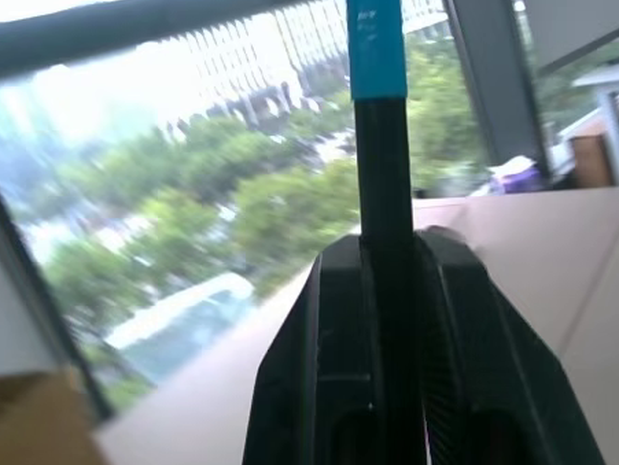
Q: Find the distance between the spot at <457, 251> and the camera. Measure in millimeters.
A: 86
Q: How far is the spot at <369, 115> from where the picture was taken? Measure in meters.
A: 0.087
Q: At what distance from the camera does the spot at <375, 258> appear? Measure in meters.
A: 0.086
